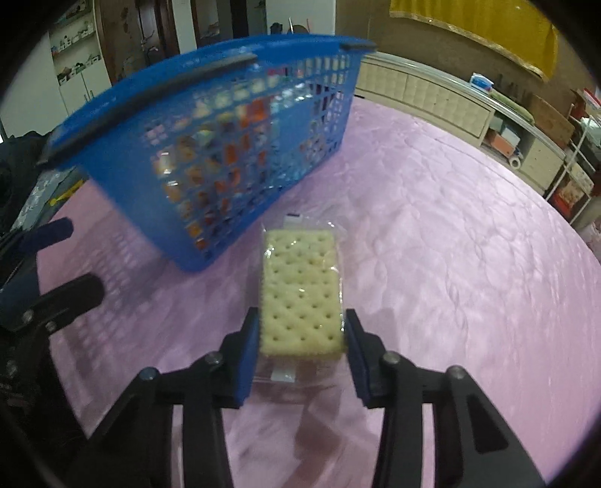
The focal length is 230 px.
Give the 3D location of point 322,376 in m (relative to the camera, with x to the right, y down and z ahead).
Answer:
(0.013, 0.074, 0.127)

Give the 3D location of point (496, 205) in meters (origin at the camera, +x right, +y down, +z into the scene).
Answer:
(0.244, -0.061, 0.207)

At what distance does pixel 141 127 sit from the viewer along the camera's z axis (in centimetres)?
6.1

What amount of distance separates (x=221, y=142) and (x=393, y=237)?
148 mm

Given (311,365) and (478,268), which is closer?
(311,365)

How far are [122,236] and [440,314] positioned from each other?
0.30 metres

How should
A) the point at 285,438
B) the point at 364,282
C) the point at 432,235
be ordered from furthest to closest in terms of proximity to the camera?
the point at 432,235
the point at 364,282
the point at 285,438

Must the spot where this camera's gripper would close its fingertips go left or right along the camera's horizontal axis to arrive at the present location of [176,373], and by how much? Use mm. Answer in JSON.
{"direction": "left", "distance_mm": 48}

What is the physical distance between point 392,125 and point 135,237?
0.37 metres

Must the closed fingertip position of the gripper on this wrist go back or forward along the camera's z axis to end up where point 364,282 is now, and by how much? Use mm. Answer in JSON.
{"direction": "forward", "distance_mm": 31}

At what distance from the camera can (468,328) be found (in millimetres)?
136

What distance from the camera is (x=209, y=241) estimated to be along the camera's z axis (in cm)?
15.2

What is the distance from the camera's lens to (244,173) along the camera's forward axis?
0.459 feet

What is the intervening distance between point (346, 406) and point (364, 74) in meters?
1.62

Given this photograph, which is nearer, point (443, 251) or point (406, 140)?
point (443, 251)

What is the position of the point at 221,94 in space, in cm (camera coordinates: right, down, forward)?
(-3.6, -7.3, 8.1)

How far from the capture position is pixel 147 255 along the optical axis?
0.570 ft

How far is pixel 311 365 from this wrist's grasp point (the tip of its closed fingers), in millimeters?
32

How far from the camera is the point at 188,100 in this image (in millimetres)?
70

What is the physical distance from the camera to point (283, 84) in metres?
0.11

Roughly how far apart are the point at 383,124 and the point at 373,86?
1.26m

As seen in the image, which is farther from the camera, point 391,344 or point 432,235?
point 432,235

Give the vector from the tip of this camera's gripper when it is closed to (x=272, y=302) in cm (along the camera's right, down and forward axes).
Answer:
(-1.7, -1.1, -0.6)

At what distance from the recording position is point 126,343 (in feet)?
0.43

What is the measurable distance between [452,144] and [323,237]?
30.7 centimetres

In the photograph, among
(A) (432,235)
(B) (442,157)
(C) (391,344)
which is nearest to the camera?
(C) (391,344)

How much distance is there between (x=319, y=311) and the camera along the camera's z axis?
12.0 centimetres
